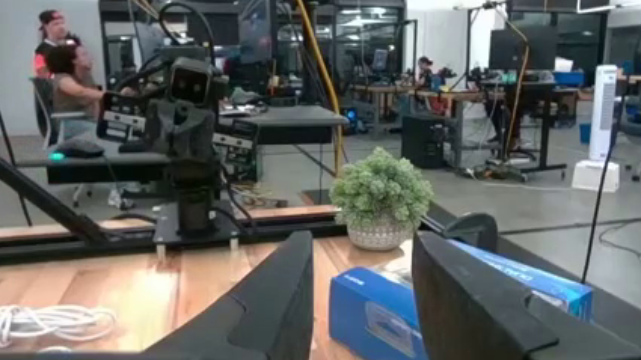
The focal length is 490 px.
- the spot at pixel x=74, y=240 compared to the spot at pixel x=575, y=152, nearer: the spot at pixel x=74, y=240
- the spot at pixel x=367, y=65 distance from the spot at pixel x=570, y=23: 2.4 metres
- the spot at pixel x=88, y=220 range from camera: 0.7 metres
